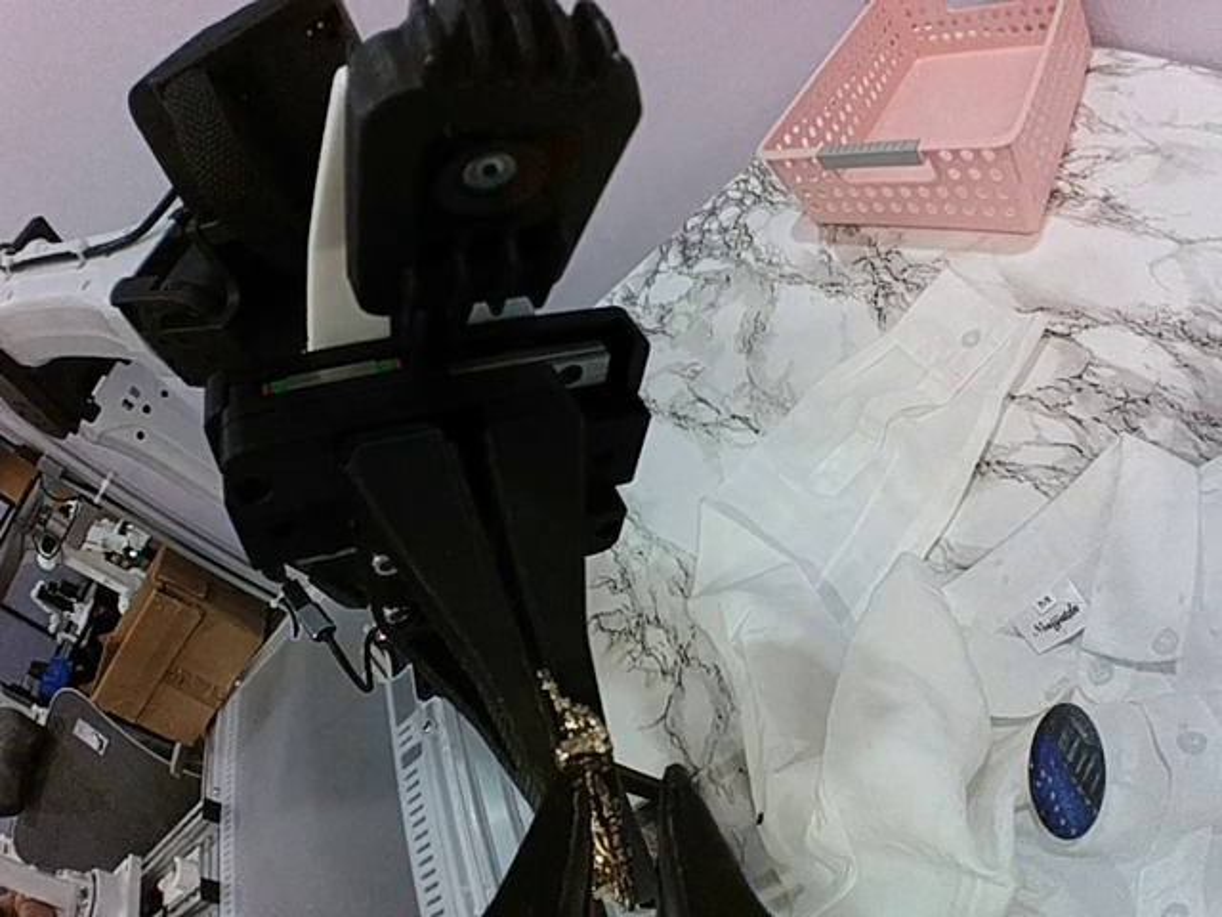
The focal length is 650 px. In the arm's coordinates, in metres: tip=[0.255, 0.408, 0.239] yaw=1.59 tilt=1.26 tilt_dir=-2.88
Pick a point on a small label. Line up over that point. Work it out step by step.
Small label: pixel (1054, 619)
Where the gripper would land: (871, 841)
Gap right in the picture ≈ 0.081 m
Gap up in the picture ≈ 0.077 m
Picture right, in the arm's axes = (cos(yaw), sin(yaw)) = (cos(1.59), sin(1.59)) = (-0.019, 1.000)
Picture up, in the arm's axes = (-sin(yaw), cos(yaw)) = (-1.000, -0.019)
Move = gap right × picture right + gap up × picture up = 0.081 × (-0.019, 1.000) + 0.077 × (-1.000, -0.019) = (-0.079, 0.080) m
New position = tip + move = (0.255, 0.408) + (-0.079, 0.080) = (0.176, 0.488) m
Distance to move = √((-0.079)² + 0.080²) = 0.112 m
Lined up before moving (within 0.02 m)? 0.112 ≥ 0.02, so no
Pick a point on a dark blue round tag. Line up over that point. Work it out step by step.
Dark blue round tag: pixel (1066, 774)
Where the gripper would land: (871, 841)
Gap right in the picture ≈ 0.064 m
Gap up in the picture ≈ 0.003 m
Picture right, in the arm's axes = (cos(yaw), sin(yaw)) = (cos(1.59), sin(1.59)) = (-0.019, 1.000)
Picture up, in the arm's axes = (-sin(yaw), cos(yaw)) = (-1.000, -0.019)
Move = gap right × picture right + gap up × picture up = 0.064 × (-0.019, 1.000) + 0.003 × (-1.000, -0.019) = (-0.004, 0.064) m
New position = tip + move = (0.255, 0.408) + (-0.004, 0.064) = (0.251, 0.472) m
Distance to move = √((-0.004)² + 0.064²) = 0.064 m
Lined up before moving (within 0.02 m)? 0.064 ≥ 0.02, so no
